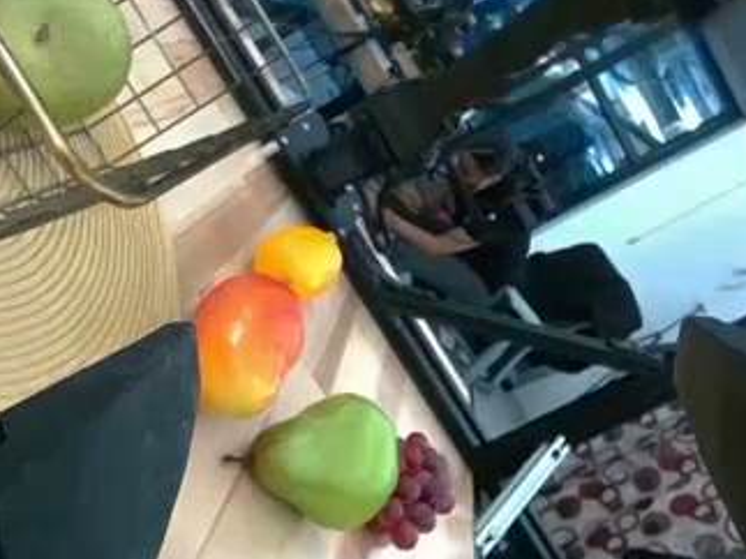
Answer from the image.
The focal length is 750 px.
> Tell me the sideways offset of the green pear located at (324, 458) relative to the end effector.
1.4 in to the left
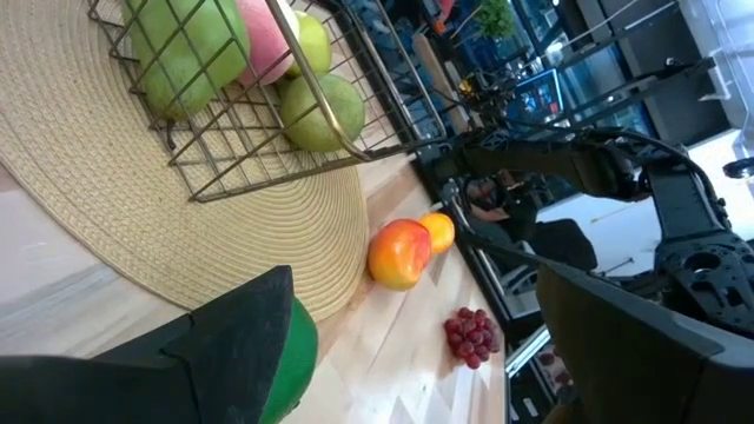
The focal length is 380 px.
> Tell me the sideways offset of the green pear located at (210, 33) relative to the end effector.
4.4 in to the left
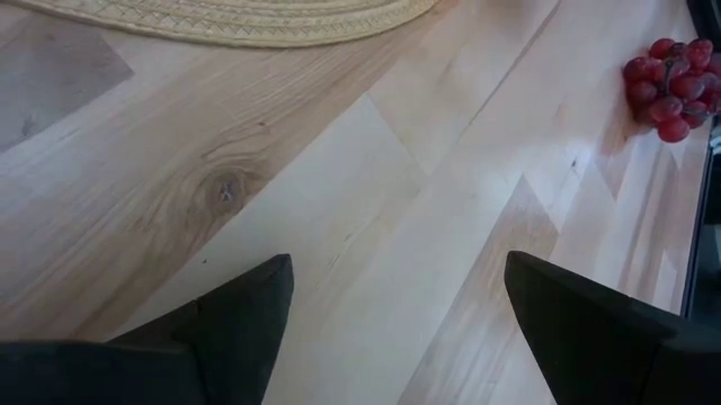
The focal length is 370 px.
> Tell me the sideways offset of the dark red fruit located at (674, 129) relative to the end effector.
9.0 in to the right
